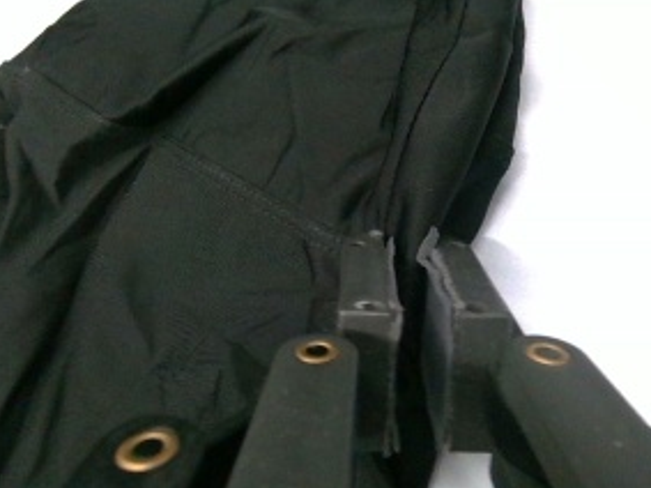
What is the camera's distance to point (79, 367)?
0.153 metres

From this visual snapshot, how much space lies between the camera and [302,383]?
0.063 metres

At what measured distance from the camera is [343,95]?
0.460ft

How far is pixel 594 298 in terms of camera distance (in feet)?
0.320

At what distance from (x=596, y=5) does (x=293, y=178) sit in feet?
0.303

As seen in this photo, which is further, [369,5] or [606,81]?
[369,5]

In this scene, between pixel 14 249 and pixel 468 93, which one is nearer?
pixel 468 93

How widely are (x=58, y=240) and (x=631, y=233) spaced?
165mm

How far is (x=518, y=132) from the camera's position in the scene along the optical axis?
102 mm

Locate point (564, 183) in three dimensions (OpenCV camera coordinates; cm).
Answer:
(5.4, -1.4, 10.9)

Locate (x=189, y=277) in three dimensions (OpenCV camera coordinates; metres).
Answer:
(-0.038, 0.009, 0.145)

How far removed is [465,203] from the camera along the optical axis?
10.2 cm

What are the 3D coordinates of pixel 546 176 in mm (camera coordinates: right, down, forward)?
(51, -16, 112)

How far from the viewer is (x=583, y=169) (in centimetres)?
10.9

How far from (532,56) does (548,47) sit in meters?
0.010

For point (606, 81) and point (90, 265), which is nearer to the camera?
point (606, 81)

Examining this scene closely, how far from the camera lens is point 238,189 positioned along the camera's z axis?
149 millimetres

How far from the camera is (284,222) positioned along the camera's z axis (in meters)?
0.139

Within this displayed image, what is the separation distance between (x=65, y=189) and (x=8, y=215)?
2.3 cm

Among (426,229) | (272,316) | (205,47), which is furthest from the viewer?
(205,47)

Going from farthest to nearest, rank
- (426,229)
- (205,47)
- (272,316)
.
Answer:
(205,47)
(272,316)
(426,229)

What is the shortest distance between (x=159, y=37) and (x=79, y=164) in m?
0.052

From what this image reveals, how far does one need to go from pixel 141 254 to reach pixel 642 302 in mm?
134
